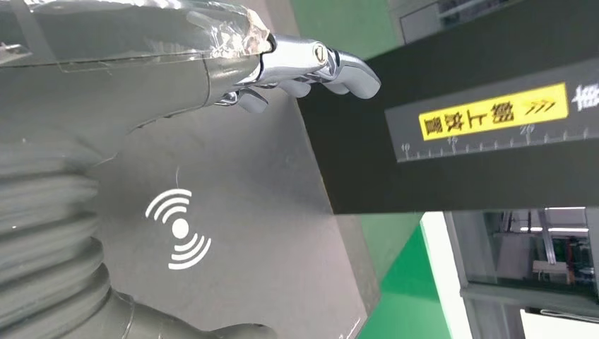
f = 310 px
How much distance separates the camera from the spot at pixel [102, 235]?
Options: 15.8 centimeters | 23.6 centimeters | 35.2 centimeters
15.8 centimeters
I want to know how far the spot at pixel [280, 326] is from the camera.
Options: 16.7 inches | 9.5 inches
9.5 inches
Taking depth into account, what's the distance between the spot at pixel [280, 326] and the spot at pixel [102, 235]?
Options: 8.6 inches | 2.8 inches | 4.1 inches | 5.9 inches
5.9 inches
